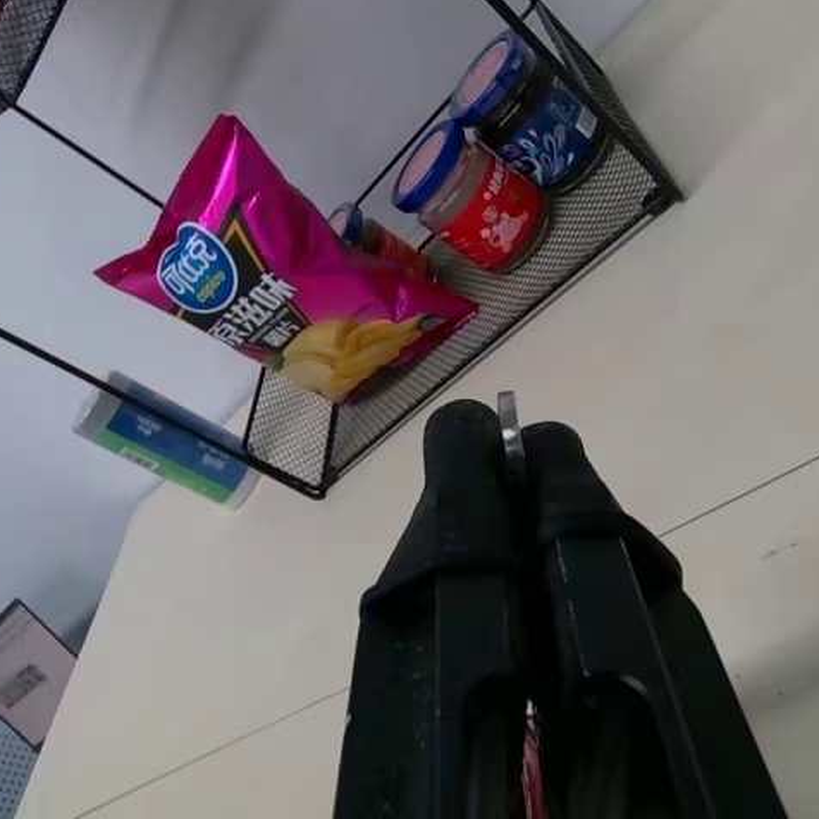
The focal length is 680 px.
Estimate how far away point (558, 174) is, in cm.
39.4
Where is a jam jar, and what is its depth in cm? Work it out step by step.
Pixel: (465, 195)
Edges: (410, 154), (534, 243)
Size in pixels = √((534 - 410)² + (243 - 154)²) = 153 px
Physical size ≈ 9.2 cm
Distance from the camera = focal length · physical size / size in pixels = 680 · 9.2 / 153 = 40.9 cm
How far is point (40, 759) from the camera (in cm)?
67.4
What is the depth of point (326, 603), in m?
0.390
